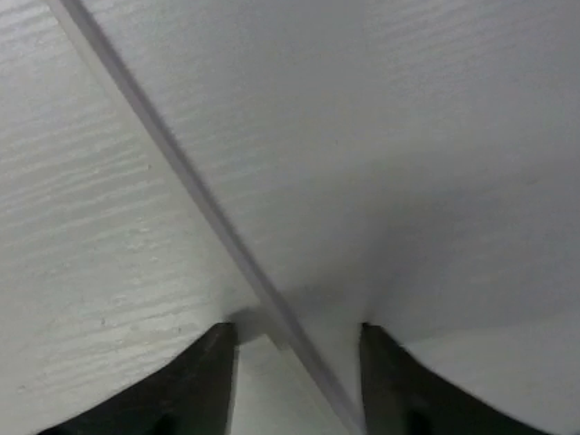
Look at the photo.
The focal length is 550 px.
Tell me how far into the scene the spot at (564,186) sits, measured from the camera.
13.0 cm.
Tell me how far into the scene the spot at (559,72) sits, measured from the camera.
12.1 cm.
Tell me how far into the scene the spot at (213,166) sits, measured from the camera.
13.2 cm.
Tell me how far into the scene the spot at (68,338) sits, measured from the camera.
15.2 cm.
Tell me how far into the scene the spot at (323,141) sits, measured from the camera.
12.9 cm.
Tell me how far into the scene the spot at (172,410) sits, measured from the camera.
8.3 cm.
